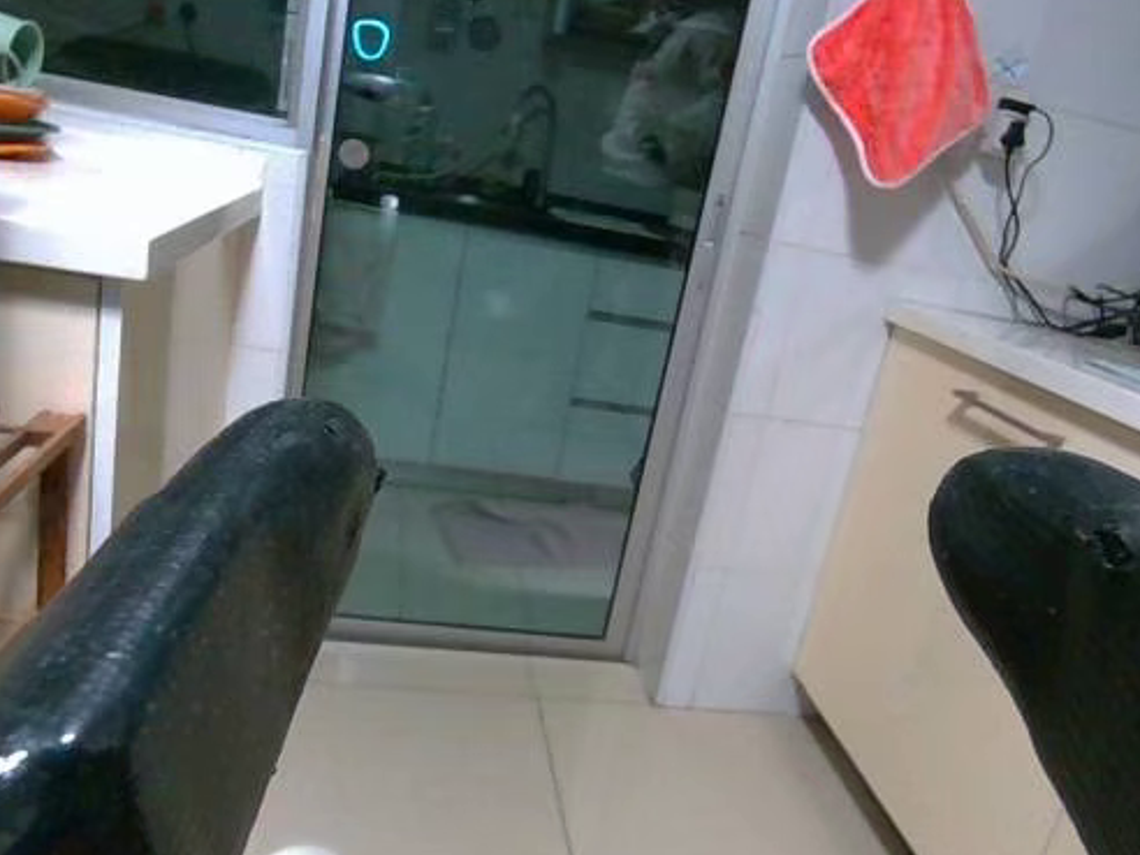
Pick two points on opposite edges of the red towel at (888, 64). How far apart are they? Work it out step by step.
True size ~ 19.9 cm
Opposite edges: (828, 97), (971, 21)
Size in pixels = sqrt((971 - 828)**2 + (97 - 21)**2) = 162 px
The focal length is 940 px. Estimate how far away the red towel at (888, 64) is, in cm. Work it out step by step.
Depth = focal length * true size / size in pixels = 940 * 19.9 / 162 = 115.5 cm
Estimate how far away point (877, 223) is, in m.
1.302
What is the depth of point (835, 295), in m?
1.327
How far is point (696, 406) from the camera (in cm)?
143.1
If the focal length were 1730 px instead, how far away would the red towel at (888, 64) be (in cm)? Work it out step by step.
Depth = focal length * true size / size in pixels = 1730 * 19.9 / 162 = 212.5 cm
